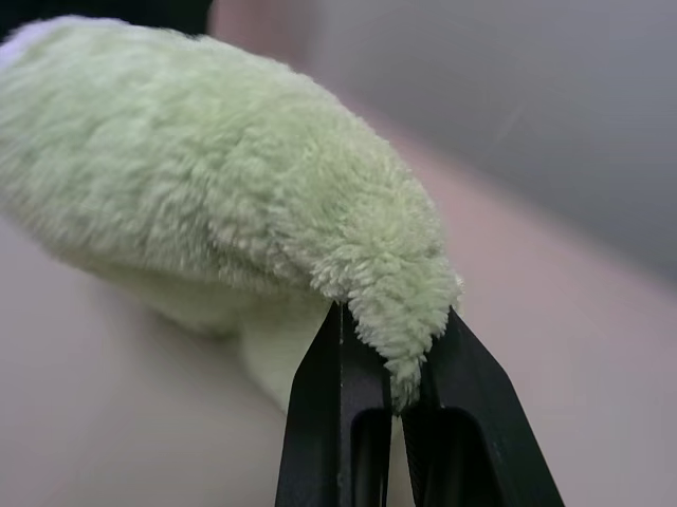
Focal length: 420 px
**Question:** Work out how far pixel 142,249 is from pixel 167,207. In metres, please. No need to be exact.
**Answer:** 0.01 meters

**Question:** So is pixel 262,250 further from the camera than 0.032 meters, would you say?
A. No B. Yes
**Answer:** B

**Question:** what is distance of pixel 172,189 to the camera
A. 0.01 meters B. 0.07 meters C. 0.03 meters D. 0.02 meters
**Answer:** B

